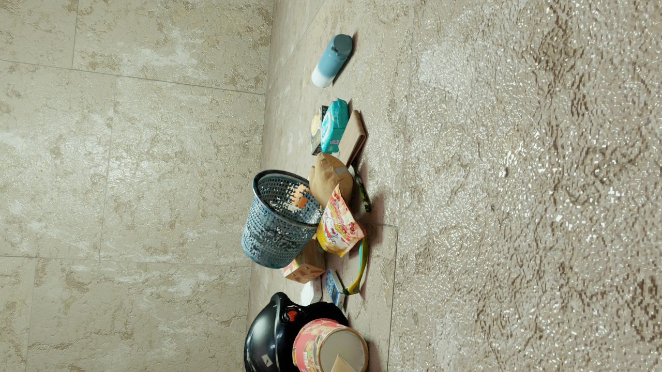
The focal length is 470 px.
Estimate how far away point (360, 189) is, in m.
1.05
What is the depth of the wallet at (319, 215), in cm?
136.9
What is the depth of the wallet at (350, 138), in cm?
111.9
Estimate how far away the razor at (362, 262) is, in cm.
99.0
